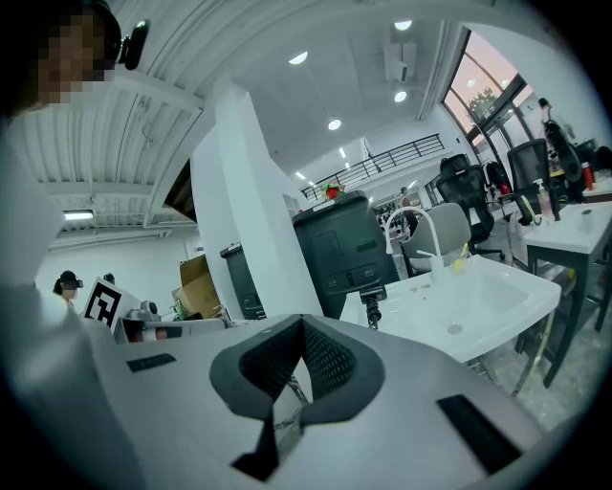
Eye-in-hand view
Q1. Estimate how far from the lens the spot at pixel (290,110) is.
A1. 3.666 m

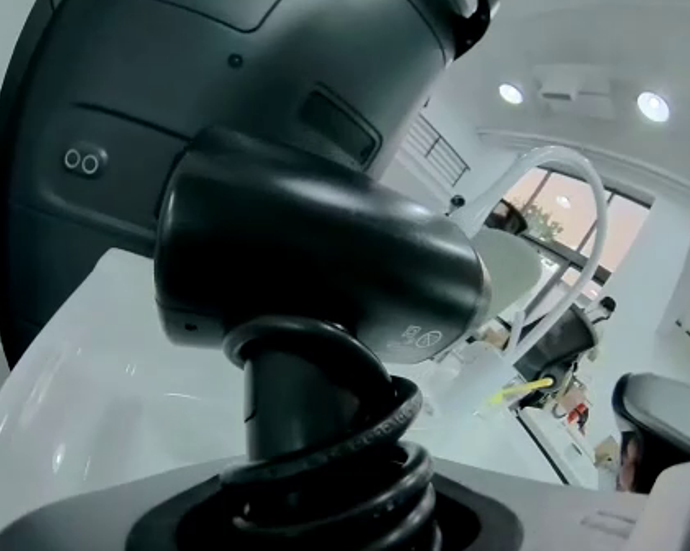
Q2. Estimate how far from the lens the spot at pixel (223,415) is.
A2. 0.129 m

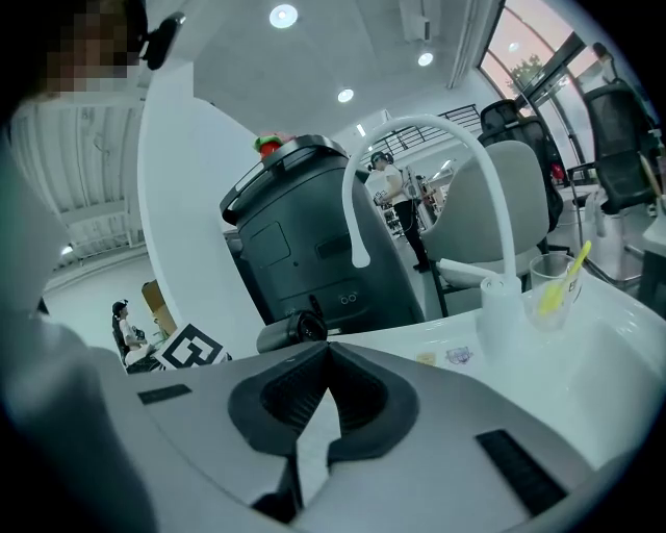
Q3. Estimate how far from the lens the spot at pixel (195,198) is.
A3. 0.436 m

